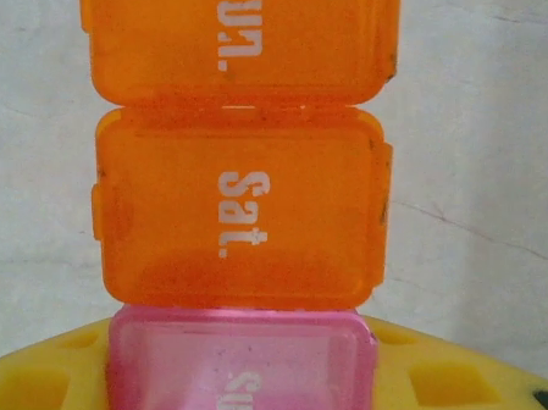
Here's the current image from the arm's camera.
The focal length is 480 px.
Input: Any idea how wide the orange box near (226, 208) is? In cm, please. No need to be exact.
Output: Approximately 3 cm.
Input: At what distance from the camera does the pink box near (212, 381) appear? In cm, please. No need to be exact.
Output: Approximately 7 cm.
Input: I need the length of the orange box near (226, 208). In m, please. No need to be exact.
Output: Approximately 0.04 m.
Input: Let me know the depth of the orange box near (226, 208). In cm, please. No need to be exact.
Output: Approximately 6 cm.
